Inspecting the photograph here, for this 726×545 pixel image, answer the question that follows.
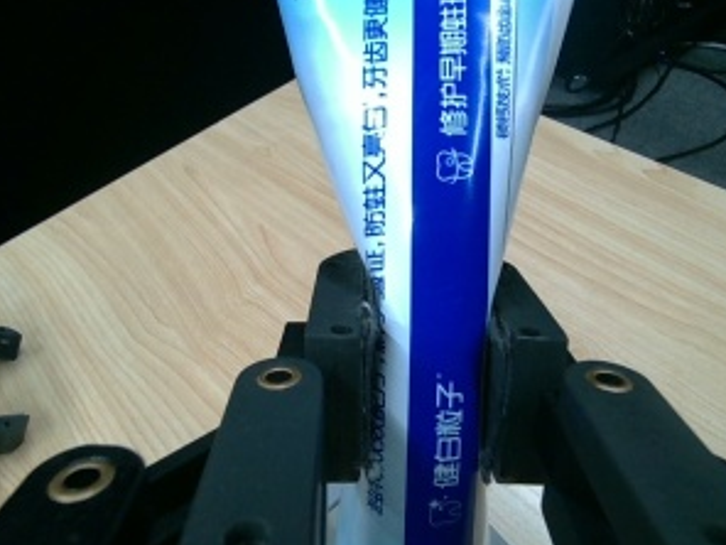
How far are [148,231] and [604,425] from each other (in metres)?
0.40

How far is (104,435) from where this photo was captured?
30.0cm

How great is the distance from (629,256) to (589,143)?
11.5cm

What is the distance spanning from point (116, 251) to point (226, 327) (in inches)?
5.02

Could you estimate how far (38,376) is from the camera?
334 mm

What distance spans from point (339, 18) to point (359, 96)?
12 millimetres

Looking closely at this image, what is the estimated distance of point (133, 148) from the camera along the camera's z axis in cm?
72.3

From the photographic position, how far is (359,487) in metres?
0.09

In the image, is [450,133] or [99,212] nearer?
[450,133]

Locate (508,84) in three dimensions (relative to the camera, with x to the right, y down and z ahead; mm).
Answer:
(22, -28, 79)

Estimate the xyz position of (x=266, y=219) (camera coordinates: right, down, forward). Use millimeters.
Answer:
(-72, -39, 397)

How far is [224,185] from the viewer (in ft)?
1.42

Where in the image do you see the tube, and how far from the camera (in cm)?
[427, 214], 8.2 cm

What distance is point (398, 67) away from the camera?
7.8 centimetres

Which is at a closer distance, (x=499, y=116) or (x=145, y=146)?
(x=499, y=116)

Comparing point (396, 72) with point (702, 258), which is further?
point (702, 258)

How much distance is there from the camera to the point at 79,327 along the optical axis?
356mm

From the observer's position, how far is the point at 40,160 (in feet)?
2.12
